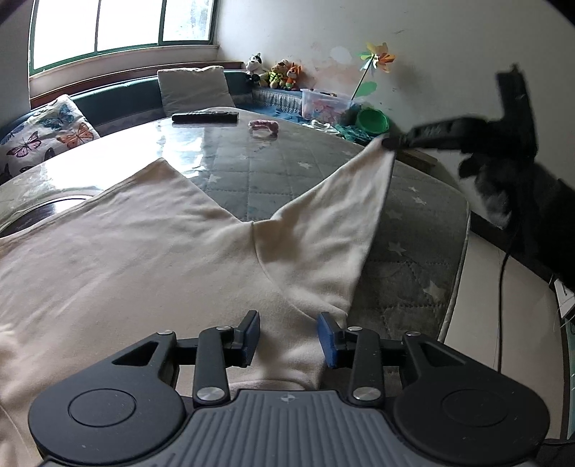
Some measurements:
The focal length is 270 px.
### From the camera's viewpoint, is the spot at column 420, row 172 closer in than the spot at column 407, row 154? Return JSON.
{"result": true}

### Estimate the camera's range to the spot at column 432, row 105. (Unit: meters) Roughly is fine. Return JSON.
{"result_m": 1.5}

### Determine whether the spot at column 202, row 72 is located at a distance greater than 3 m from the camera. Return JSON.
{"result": false}

